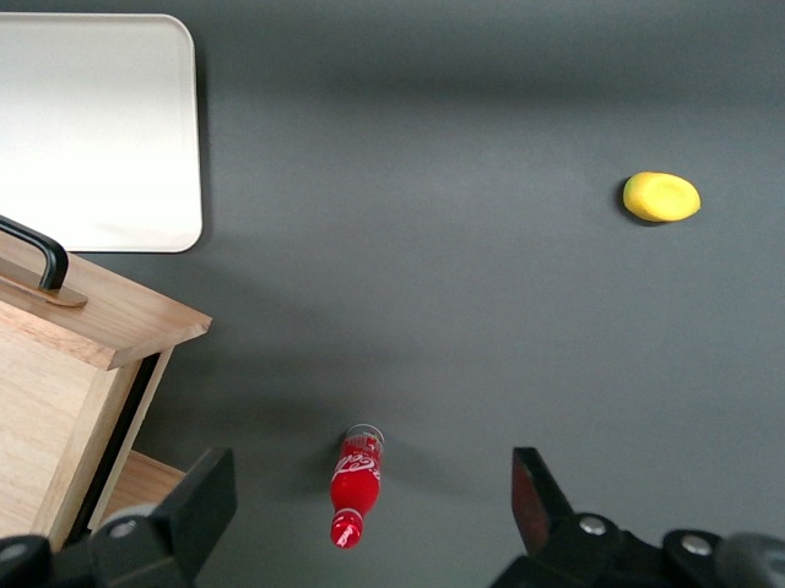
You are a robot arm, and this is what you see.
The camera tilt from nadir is 8 deg.
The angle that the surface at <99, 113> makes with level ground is 0 deg.
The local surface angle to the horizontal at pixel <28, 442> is 1 deg.
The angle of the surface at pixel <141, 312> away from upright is 2 deg.
